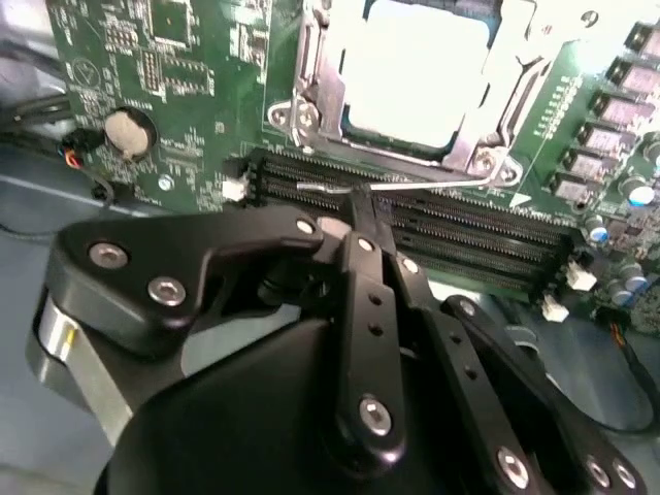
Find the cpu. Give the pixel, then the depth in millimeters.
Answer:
(413,72), 137 millimeters

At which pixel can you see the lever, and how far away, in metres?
(433, 185), 0.168 metres

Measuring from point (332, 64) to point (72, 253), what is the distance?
10.7 centimetres

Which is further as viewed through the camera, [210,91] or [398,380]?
[210,91]

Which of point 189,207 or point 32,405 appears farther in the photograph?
point 189,207

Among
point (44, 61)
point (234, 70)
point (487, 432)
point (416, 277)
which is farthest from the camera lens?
point (44, 61)

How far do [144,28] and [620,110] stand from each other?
171mm

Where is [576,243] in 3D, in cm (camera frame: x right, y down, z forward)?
(9.9, -0.1, 16.1)

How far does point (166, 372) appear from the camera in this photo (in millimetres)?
71

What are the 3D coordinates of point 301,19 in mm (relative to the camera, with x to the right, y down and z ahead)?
(-9, -78, 140)

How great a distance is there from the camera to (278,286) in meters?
0.110

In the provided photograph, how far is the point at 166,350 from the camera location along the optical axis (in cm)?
7.2

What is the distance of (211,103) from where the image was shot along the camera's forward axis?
0.549 feet

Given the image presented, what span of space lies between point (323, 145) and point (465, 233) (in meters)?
0.073

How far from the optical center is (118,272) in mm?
71

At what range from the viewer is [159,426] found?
0.055 m

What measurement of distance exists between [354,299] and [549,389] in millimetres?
52

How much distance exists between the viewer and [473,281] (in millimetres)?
195

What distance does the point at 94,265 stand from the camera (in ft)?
0.231
